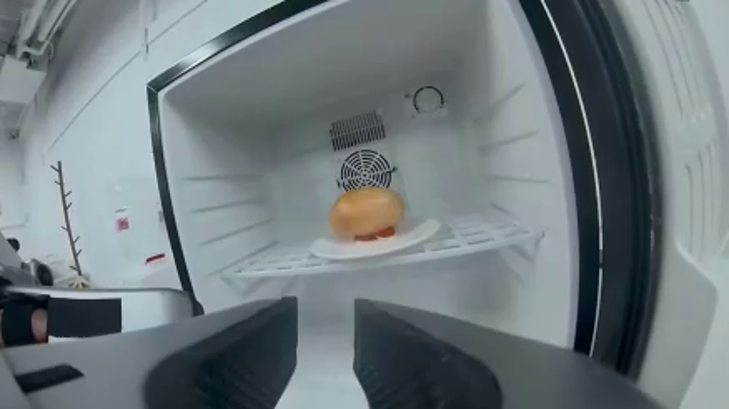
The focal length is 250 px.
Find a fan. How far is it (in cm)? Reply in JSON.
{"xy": [366, 168], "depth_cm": 39.8}
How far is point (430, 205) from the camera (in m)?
0.372
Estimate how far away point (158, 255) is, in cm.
111.0
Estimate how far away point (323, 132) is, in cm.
42.2
